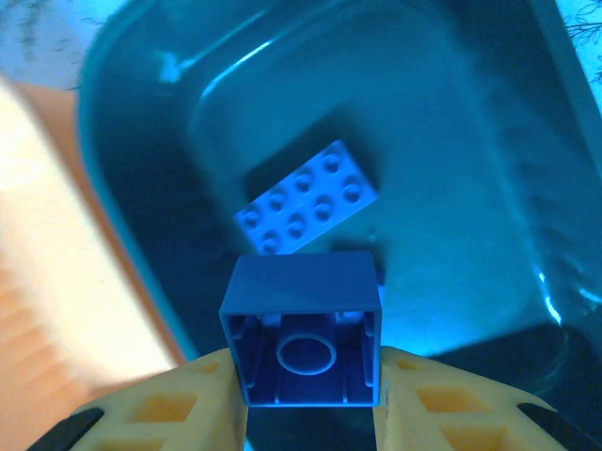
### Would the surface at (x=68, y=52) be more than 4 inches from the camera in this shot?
Yes

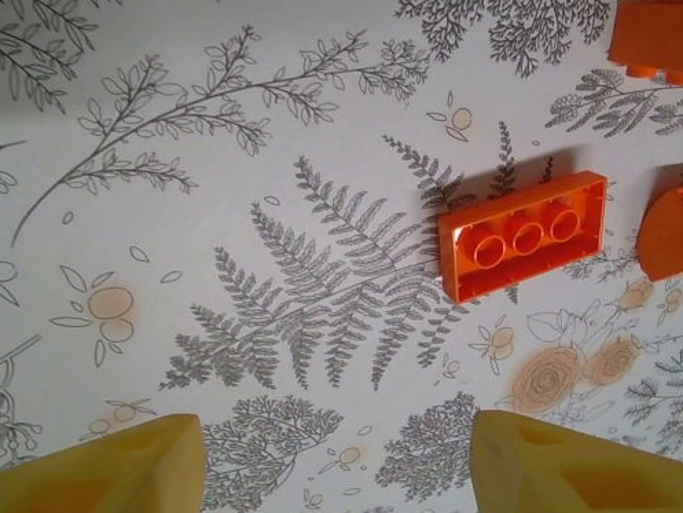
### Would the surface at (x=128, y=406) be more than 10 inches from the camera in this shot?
No

